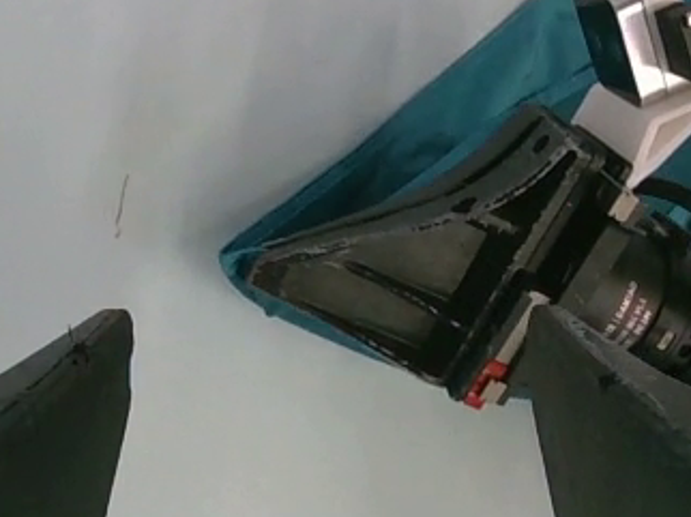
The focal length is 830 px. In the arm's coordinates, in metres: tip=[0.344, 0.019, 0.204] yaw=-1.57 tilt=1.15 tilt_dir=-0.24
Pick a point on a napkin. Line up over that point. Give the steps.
Napkin: at (385, 168)
Spot straight below the gripper: (97, 370)
Offset right in the picture ≈ 0.129 m
Offset up in the picture ≈ 0.096 m
Picture right, in the arm's axes = (cos(yaw), sin(yaw)) = (cos(-1.57), sin(-1.57)) = (0.001, -1.000)
Picture up, in the arm's axes = (-sin(yaw), cos(yaw)) = (1.000, 0.001)
Move = offset right × picture right + offset up × picture up = 0.129 × (0.001, -1.000) + 0.096 × (1.000, 0.001) = (0.096, -0.129) m
Goal = tip + move = (0.344, 0.019) + (0.096, -0.129) = (0.440, -0.110) m
Distance to move = √(0.096² + (-0.129)²) = 0.161 m
Lined up before moving (within 0.02 m)? 0.161 ≥ 0.02, so no
